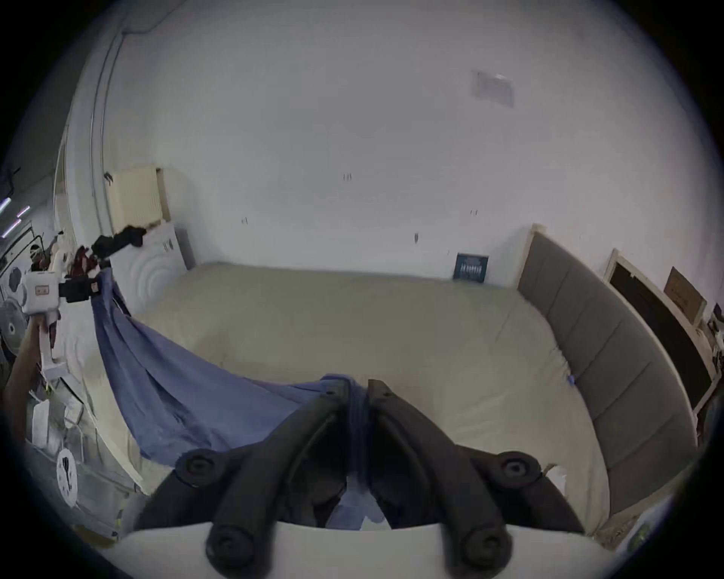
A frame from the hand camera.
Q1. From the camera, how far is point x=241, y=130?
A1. Roughly 82.7 cm

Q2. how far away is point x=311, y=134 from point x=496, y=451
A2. Roughly 133.0 cm

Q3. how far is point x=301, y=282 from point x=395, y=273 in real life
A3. Roughly 48.7 cm

